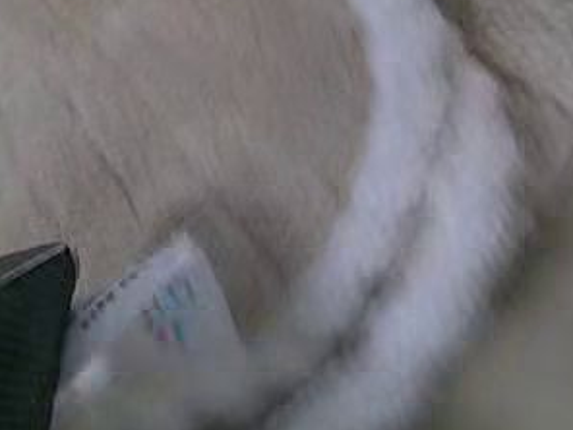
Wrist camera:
Is the separation between the surface at (90, 138) and the camera under 7 centimetres? Write 1 for yes and 0 for no.
Answer:
0
Is the separation between the surface at (397, 51) and the camera under 20 centimetres? Write 1 for yes and 0 for no.
Answer:
1
Is the separation between the surface at (521, 155) and the camera under 6 centimetres? Write 1 for yes and 0 for no.
Answer:
0
Is the separation between the surface at (390, 132) and the camera under 4.7 centimetres? Write 1 for yes and 0 for no.
Answer:
0
Is the separation between the surface at (330, 343) and the camera under 5.2 centimetres? Write 1 for yes and 0 for no.
Answer:
0
